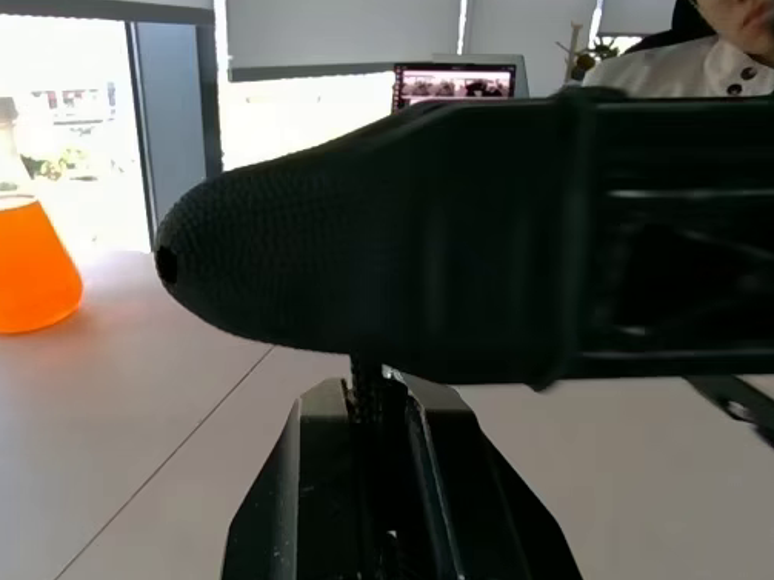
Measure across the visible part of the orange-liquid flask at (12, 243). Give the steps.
Physical span: about 17.4 cm
Edge pixels: (6, 97), (17, 330)
Apparent span = sqrt((17 - 6)^2 + (330 - 97)^2) = 233 px
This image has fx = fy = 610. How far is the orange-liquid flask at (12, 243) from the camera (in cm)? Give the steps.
Distance = focal length * physical span / apparent span = 610 * 17.4 / 233 = 45.6 cm
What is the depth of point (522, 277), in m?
0.062
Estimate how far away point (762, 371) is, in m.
0.064
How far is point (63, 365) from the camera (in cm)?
43.0
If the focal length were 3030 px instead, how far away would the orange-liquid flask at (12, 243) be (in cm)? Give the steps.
Distance = focal length * physical span / apparent span = 3030 * 17.4 / 233 = 226.3 cm
